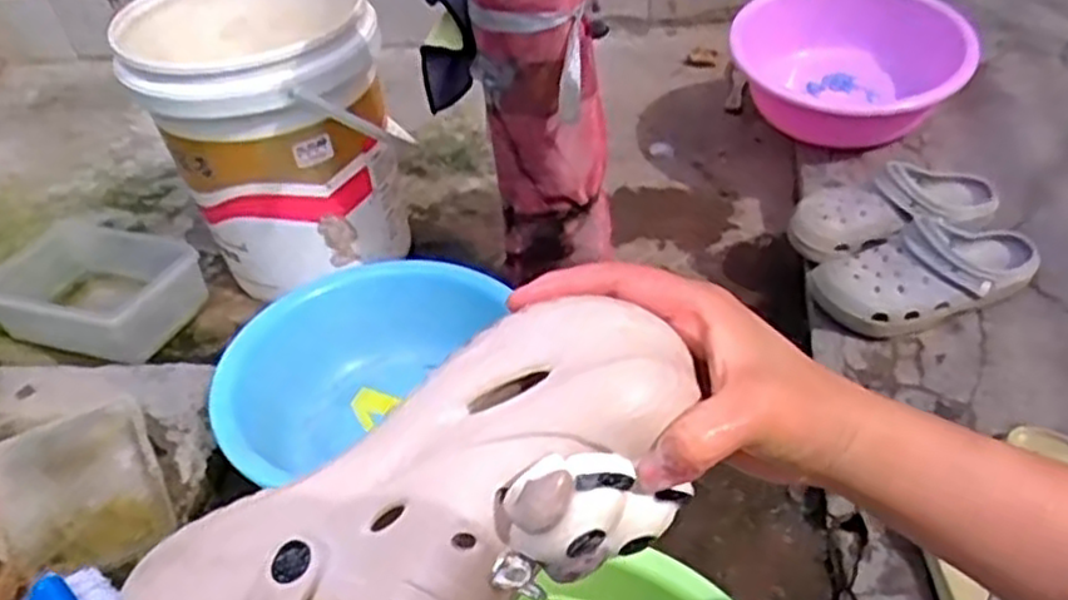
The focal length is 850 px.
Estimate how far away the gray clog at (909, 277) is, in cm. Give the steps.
Edge pixels: (821, 310), (1023, 234)
Actual span: about 28.3 cm
Apparent span = sqrt((1023 - 821)^2 + (310 - 234)^2) = 216 px
Distance = focal length * actual span / apparent span = 850 * 28.3 / 216 = 111.4 cm
